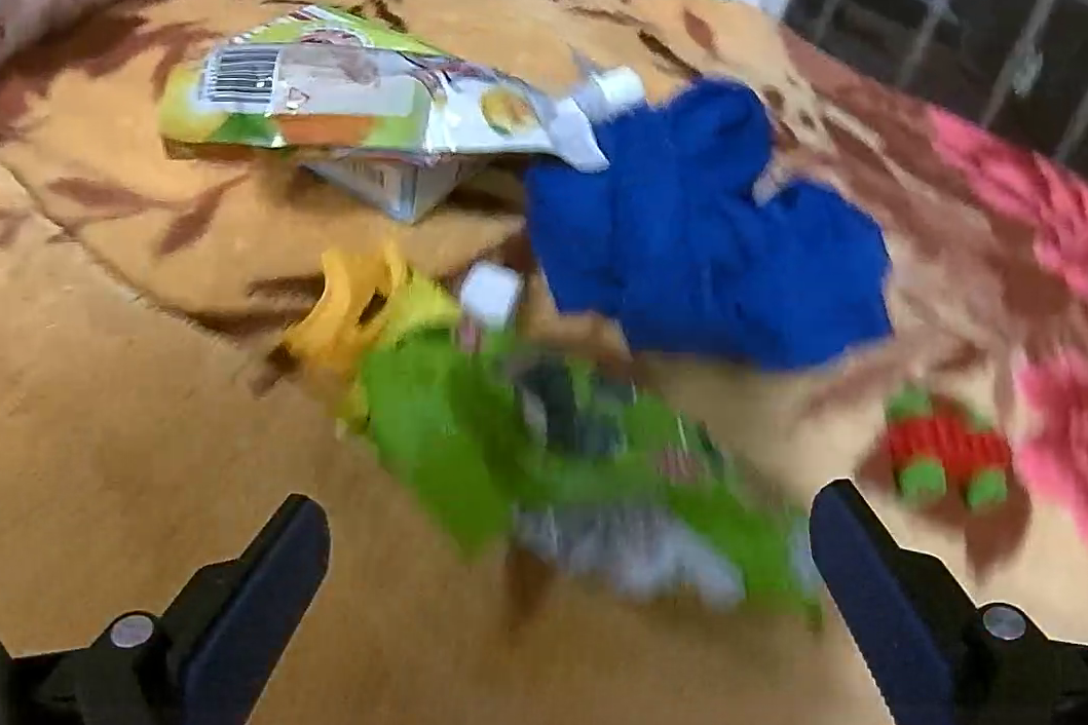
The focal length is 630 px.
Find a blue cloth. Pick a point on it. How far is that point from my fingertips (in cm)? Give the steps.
Where the fingertips would meet: at (574, 501), depth ≈ 12.9 cm
Blue cloth: at (708, 251), depth ≈ 21.1 cm
Forward = object depth - fingertip depth = 21.1 - 12.9 = 8.2 cm
Right of the fingertips ≈ 4.6 cm
Down from the fingertips ≈ -6.2 cm
Distance = sqrt(forward^2 + right^2 + down^2) = sqrt(8.2^2 + 4.6^2 + (-6.2)^2) = 11.3 cm
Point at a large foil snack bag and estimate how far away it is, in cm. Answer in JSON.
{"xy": [358, 94], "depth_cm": 17.5}
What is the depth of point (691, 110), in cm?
22.6
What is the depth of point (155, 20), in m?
0.32
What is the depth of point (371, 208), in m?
0.25
